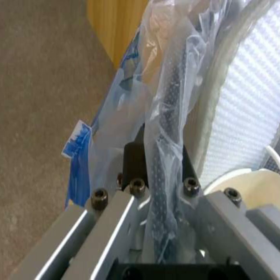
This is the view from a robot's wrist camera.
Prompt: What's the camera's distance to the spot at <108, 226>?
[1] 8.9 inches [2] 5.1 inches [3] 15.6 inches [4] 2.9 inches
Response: 4

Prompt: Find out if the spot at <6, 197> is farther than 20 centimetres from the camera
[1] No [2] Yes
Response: 2

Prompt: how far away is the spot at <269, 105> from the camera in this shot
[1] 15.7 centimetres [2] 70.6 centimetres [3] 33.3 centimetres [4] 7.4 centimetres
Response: 1

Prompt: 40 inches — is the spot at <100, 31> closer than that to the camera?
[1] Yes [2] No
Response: 1

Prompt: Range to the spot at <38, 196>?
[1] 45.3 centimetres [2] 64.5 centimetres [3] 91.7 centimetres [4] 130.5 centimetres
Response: 1

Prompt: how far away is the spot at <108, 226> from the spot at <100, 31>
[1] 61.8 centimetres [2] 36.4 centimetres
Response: 1

